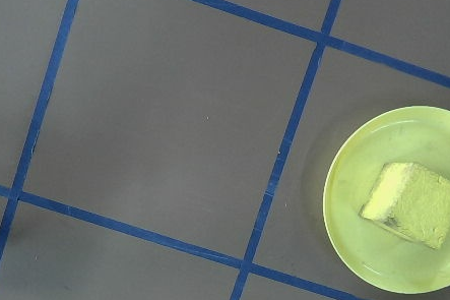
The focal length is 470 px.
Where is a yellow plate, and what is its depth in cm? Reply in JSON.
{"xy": [433, 136], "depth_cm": 47.3}
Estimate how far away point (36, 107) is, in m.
0.464
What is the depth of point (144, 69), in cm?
46.3
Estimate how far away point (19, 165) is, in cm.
46.9
